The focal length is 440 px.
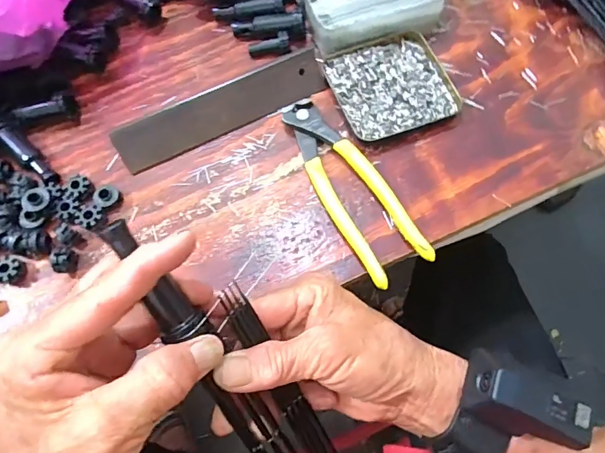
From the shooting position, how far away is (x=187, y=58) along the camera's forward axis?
0.405m

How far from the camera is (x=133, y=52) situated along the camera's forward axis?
1.347 ft

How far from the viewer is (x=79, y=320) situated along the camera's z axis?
0.188 meters

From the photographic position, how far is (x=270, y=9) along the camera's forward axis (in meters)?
0.392

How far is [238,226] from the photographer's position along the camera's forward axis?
340mm

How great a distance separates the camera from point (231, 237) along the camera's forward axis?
1.106 ft

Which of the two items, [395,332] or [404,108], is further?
[404,108]

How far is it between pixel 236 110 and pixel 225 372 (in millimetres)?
223

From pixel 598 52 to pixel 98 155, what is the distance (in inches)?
17.33

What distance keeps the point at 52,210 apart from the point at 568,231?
109.1 centimetres

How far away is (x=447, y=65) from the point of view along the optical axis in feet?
1.242

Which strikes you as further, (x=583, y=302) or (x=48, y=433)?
(x=583, y=302)

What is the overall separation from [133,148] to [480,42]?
31.5 cm

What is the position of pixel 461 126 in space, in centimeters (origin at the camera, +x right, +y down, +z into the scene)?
(13.3, -8.4, 35.4)

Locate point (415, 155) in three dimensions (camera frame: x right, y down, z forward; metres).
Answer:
(0.093, -0.059, 0.350)

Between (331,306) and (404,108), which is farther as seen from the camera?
(404,108)

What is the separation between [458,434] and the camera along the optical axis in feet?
0.773

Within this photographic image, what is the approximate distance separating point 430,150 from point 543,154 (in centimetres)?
9.3

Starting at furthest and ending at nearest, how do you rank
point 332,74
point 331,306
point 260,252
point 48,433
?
point 332,74
point 260,252
point 331,306
point 48,433

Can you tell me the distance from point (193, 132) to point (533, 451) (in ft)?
1.065

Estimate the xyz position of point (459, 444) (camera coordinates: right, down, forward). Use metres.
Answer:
(0.088, 0.122, 0.237)

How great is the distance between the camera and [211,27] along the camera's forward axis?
0.415m

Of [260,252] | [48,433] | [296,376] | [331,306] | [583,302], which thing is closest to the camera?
[48,433]
